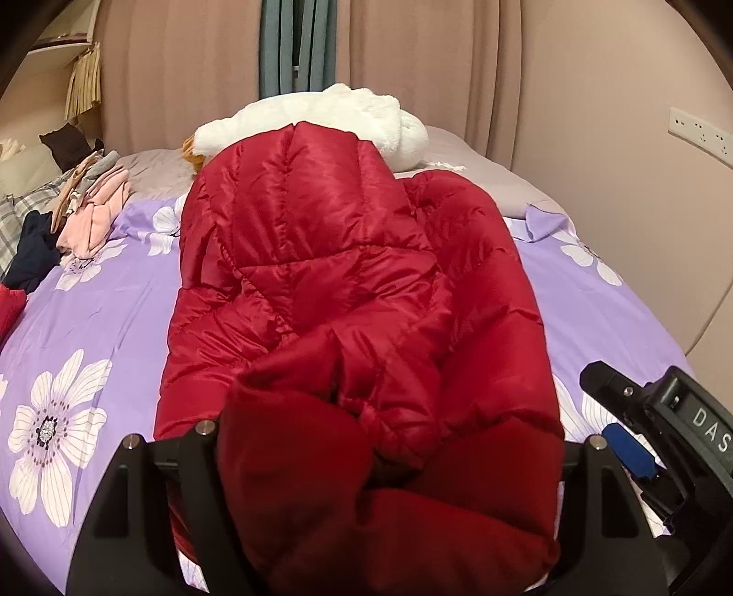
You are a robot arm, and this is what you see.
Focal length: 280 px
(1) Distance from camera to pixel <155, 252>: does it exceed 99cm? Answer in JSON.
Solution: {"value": false}
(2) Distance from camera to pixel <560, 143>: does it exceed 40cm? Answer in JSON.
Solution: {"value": true}
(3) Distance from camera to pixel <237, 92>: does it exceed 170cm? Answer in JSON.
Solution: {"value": false}
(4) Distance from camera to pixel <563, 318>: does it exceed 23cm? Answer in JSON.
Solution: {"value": true}
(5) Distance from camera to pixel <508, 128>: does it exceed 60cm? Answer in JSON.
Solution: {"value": true}
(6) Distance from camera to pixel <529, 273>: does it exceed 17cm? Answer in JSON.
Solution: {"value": true}
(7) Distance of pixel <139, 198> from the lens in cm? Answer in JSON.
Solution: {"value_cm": 52.3}
